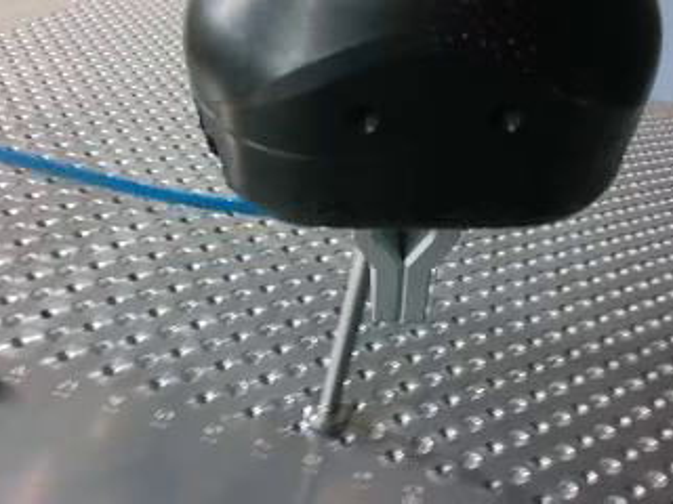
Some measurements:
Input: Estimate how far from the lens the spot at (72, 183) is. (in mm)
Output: About 374 mm
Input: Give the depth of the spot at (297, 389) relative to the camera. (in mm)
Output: About 273 mm
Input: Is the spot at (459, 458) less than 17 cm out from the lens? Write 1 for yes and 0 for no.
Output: 0
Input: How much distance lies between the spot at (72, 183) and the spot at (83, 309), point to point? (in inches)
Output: About 4.4 in
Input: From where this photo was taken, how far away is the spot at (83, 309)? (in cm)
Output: About 29.3 cm
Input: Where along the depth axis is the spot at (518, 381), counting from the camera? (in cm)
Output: About 30.7 cm
